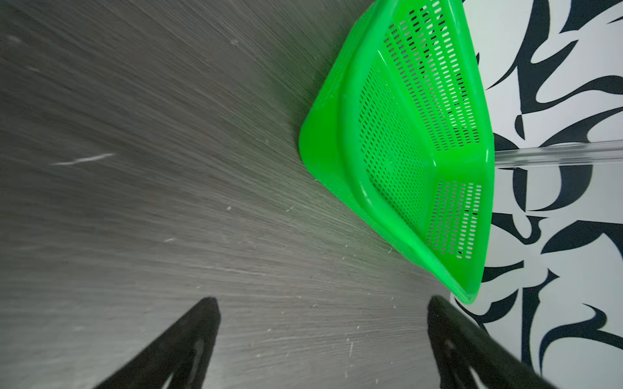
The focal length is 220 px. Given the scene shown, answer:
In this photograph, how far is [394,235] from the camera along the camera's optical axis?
0.167m

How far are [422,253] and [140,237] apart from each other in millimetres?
210

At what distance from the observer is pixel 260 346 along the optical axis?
7.57 inches

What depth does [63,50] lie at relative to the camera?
0.114 metres

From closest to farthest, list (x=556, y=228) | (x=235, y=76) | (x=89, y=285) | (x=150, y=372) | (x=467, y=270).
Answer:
(x=150, y=372), (x=89, y=285), (x=235, y=76), (x=467, y=270), (x=556, y=228)

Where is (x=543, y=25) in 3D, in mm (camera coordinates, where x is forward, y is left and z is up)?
(328, -340, 228)

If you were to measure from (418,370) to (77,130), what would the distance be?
565 millimetres

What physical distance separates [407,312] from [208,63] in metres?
0.439

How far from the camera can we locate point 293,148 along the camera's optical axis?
0.214 m

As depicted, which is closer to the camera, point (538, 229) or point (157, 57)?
point (157, 57)

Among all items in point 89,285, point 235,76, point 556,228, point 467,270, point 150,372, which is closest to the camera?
point 150,372

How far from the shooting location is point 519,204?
1.862ft

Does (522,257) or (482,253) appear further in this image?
(522,257)

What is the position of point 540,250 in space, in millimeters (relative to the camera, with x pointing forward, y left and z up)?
(512, -520, -142)

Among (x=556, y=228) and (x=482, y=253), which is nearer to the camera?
(x=482, y=253)

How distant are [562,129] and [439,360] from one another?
2.187ft

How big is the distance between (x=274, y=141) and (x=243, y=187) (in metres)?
0.049

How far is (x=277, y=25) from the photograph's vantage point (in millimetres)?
201

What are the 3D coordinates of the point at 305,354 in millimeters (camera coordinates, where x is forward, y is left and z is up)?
(226, 14, -164)

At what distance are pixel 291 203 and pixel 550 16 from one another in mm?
453

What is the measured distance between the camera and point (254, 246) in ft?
0.617

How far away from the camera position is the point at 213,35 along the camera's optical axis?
0.539ft

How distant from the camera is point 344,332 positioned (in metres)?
0.268
